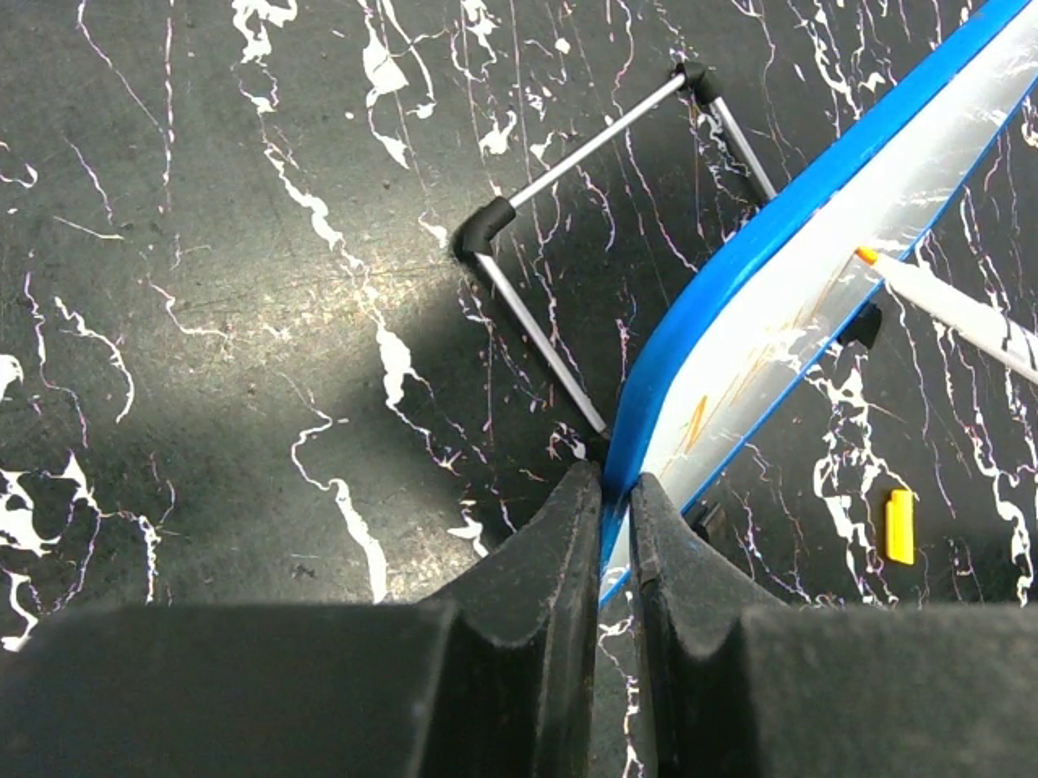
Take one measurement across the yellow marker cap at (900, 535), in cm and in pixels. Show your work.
True size ≈ 4.3 cm
Edges: (900, 487), (900, 563)
Size in pixels = 563 - 487 = 76 px
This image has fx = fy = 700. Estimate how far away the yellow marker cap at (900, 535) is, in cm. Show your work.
Depth = focal length × true size / size in pixels = 700 × 4.3 / 76 = 39.6 cm
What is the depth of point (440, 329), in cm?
26.7
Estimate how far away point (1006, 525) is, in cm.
46.8
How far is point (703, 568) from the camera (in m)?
0.090
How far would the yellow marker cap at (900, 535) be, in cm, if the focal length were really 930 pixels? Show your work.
Depth = focal length × true size / size in pixels = 930 × 4.3 / 76 = 52.6 cm
